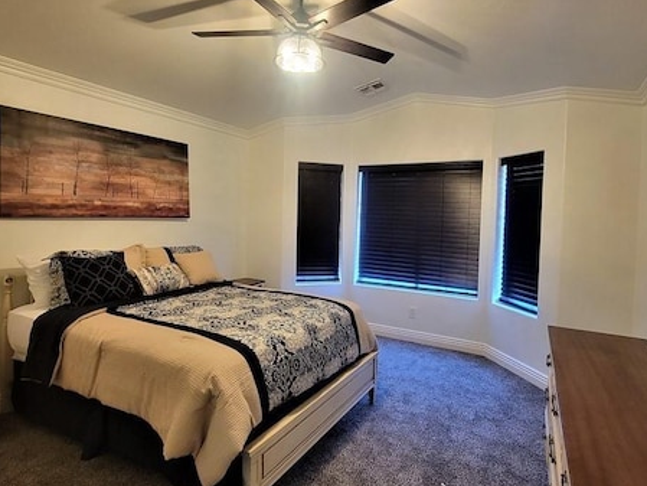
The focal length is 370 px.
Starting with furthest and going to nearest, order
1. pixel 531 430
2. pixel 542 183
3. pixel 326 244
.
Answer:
pixel 326 244
pixel 542 183
pixel 531 430

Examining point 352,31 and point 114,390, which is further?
point 352,31

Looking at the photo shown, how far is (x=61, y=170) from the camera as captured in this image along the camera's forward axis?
3.07 meters

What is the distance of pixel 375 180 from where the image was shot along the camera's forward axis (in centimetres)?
441

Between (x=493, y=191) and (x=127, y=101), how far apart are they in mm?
3623

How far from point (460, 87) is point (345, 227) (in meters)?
2.00

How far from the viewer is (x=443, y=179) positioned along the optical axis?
400 centimetres

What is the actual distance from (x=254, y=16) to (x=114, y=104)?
180 cm

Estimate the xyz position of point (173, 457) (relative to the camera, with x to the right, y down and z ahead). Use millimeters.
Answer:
(-638, 920, 1679)

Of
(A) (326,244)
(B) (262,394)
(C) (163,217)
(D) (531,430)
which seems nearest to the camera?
(B) (262,394)

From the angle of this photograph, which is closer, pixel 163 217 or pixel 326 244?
pixel 163 217

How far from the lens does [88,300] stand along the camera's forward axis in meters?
2.74

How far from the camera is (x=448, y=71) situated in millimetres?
3068

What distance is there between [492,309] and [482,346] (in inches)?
16.4

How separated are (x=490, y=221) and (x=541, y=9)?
2.07 meters

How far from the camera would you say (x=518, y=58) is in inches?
102

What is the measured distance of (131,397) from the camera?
1.95 metres

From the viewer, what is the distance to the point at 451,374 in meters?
3.38

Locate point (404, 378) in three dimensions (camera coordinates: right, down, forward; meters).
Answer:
(0.73, 1.19, 3.31)

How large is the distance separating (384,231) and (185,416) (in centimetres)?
317

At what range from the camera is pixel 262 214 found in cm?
469

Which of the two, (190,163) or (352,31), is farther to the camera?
(190,163)

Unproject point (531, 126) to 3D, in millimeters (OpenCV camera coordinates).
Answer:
(1877, -1056, 3194)
